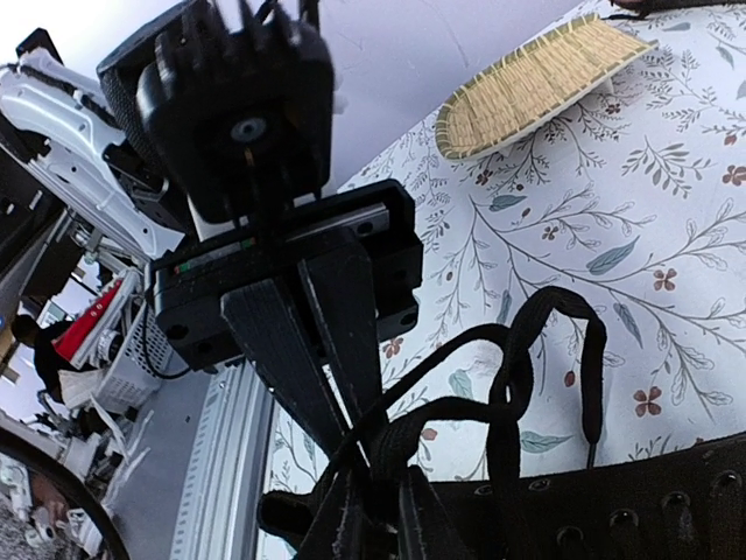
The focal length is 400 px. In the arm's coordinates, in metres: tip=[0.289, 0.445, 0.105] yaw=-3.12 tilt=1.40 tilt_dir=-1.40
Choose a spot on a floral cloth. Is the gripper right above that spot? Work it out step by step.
Floral cloth: at (618, 204)
Where the gripper would land: (379, 481)
Gap right in the image ≈ 0.114 m
Gap up in the image ≈ 0.146 m
Image right, in the arm's axes = (cos(yaw), sin(yaw)) = (cos(-3.12), sin(-3.12)) = (-1.000, -0.022)
Image up, in the arm's axes = (-sin(yaw), cos(yaw)) = (0.022, -1.000)
Move = gap right · image right + gap up · image up = 0.114 · (-1.000, -0.022) + 0.146 · (0.022, -1.000) = (-0.111, -0.149) m
Goal = tip + move = (0.289, 0.445) + (-0.111, -0.149) = (0.178, 0.296) m
Length of the move = √((-0.111)² + (-0.149)²) = 0.186 m
Lined up (within 0.02 m)? 0.186 ≥ 0.02, so no
